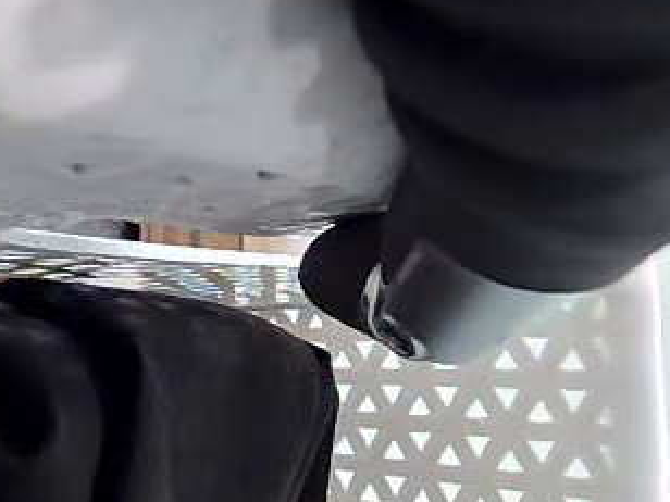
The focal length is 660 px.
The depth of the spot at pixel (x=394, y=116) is 83 mm.
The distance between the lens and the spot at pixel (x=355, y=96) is 83 mm.
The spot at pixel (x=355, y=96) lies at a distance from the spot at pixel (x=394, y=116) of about 5 mm.
